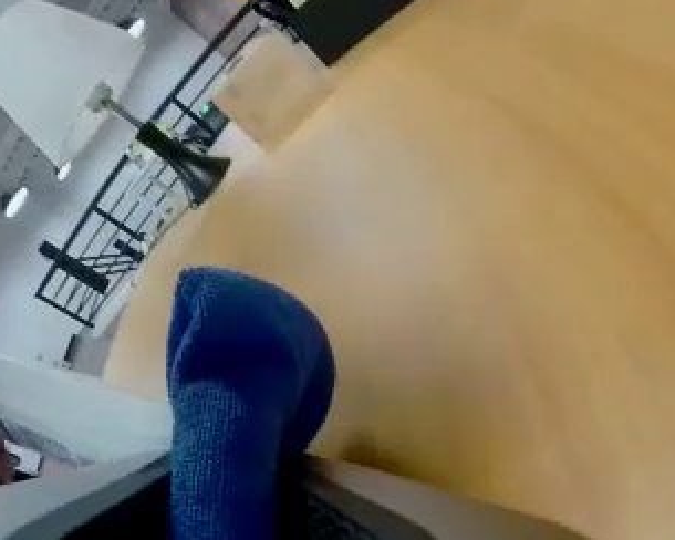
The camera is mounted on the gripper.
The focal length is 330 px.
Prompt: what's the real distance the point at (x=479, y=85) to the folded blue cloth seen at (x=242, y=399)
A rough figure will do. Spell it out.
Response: twenty-one centimetres

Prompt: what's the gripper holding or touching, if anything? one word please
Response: cloth

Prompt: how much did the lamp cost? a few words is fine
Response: can't tell from the photo

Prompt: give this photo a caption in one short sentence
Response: a bunched-up blue cloth by a gripper over a wooden table, with a white-shaded lamp in the background.

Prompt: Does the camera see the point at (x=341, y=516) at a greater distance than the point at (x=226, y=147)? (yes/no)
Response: no

